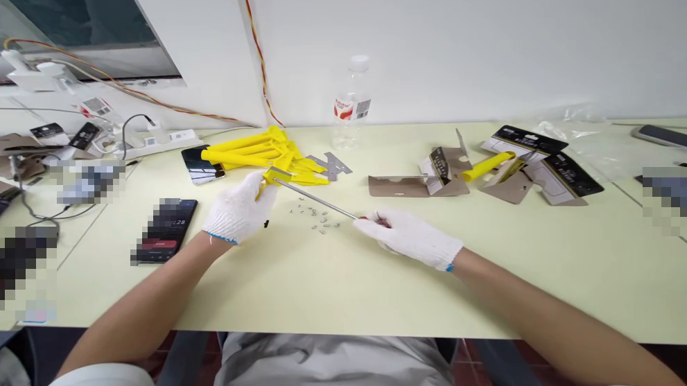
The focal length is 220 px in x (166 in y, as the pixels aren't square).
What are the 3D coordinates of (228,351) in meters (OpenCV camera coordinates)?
(-0.227, 0.419, 0.380)

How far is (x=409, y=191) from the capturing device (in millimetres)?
481

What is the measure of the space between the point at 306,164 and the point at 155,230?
345 millimetres

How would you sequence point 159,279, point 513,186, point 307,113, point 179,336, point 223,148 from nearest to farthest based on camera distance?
point 159,279 < point 179,336 < point 223,148 < point 513,186 < point 307,113

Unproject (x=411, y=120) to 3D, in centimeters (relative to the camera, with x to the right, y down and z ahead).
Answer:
(18.1, -26.9, 69.0)

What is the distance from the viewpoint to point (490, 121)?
71.5cm

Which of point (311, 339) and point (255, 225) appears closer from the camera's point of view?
point (255, 225)

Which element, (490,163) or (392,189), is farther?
(490,163)

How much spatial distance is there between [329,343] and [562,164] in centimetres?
57.9

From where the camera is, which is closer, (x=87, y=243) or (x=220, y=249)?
(x=220, y=249)

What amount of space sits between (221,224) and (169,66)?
619 millimetres

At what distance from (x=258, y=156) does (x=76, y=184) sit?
418 millimetres

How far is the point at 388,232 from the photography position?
31.4cm

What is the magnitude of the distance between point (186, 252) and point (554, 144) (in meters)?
0.692

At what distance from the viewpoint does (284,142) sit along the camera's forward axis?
1.690ft

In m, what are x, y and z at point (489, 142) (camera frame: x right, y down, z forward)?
(0.316, -0.149, 0.586)

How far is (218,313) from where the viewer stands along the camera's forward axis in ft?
0.901

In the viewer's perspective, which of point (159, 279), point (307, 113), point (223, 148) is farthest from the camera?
point (307, 113)

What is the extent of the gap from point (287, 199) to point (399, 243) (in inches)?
9.21

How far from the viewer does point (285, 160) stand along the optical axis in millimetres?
484

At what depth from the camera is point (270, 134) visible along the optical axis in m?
0.522

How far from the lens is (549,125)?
62.7 centimetres

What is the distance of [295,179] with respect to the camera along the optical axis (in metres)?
0.464
